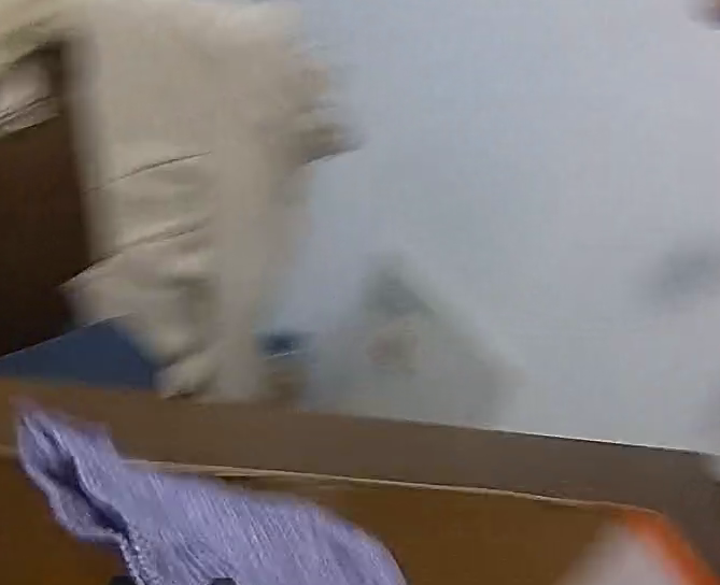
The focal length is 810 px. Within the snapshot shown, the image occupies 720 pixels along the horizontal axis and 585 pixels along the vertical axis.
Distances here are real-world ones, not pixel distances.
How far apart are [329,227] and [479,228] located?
1.570 feet

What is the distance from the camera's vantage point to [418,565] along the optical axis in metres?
0.318

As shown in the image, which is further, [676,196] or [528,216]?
[528,216]

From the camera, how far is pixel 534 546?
0.344 metres

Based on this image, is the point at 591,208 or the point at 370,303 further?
the point at 370,303

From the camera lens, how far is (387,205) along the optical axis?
4.878 feet

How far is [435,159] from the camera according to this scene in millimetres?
1372

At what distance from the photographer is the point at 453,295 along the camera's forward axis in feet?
4.177

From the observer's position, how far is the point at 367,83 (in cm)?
160.8

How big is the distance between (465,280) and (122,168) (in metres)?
0.598

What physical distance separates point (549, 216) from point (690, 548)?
663mm

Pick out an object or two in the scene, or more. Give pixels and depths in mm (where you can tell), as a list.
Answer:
- lilac woven drawstring pouch (236,532)
- beige coat (139,156): 851 mm

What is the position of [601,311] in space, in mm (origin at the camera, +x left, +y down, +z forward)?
(-311, 17, 1004)

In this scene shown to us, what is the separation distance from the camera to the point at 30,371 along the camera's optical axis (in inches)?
29.37

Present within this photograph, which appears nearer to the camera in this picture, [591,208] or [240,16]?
[240,16]

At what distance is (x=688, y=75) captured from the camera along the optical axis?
0.919 metres

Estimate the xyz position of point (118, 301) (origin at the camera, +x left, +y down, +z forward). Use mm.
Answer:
(264, 8, 860)

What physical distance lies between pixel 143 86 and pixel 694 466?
2.202 ft
